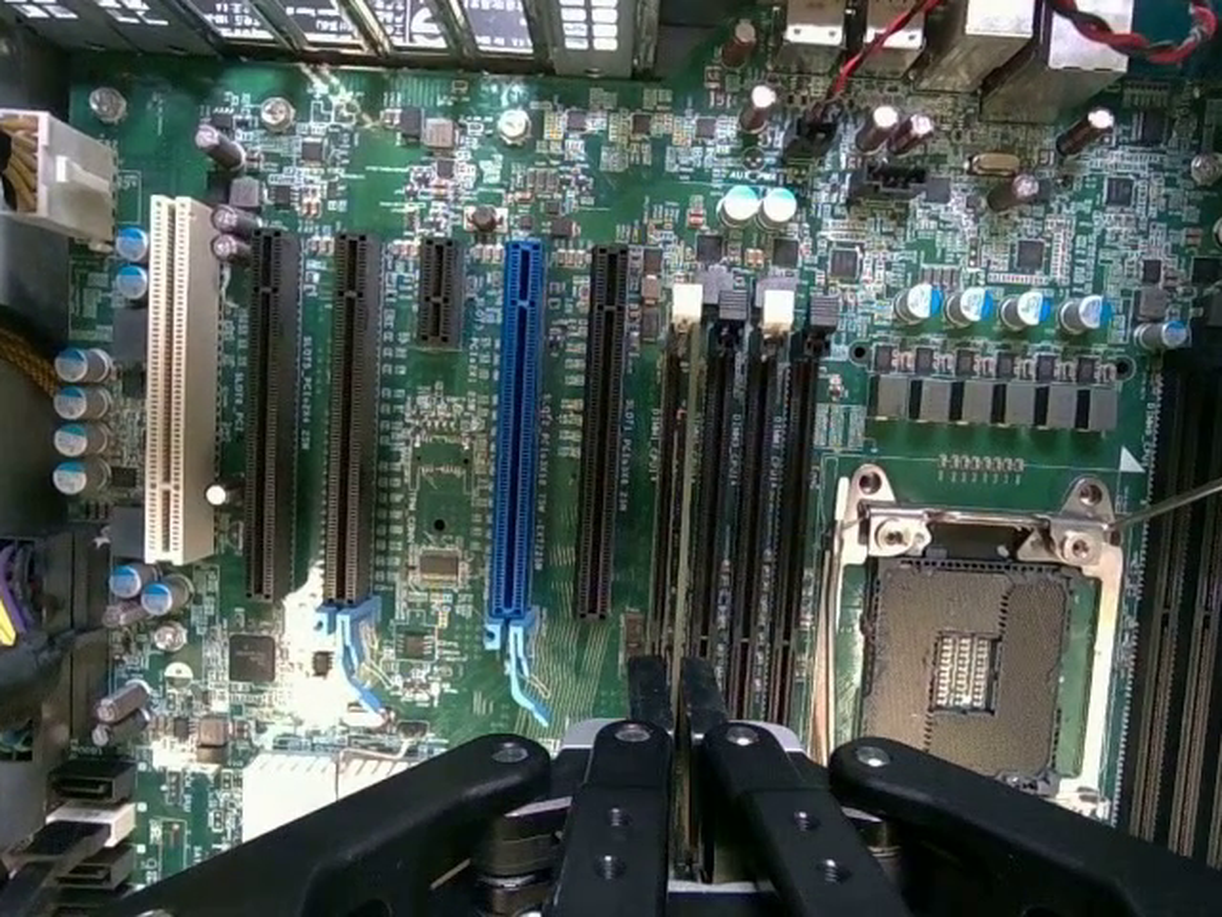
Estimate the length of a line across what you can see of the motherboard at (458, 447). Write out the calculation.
Physical size ~ 27.0 cm
Opposite edges: (57, 473), (1157, 404)
Size in the image = sqrt((1157 - 57)**2 + (473 - 404)**2) = 1102 px
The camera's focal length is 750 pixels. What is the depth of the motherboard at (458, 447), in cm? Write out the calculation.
Depth = focal length * physical size / size in the image = 750 * 27.0 / 1102 = 18.4 cm
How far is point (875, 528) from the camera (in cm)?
18.3
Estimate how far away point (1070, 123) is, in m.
0.18
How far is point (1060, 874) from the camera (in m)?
0.08
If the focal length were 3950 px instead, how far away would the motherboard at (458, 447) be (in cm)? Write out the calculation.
Depth = focal length * physical size / size in the image = 3950 * 27.0 / 1102 = 96.8 cm
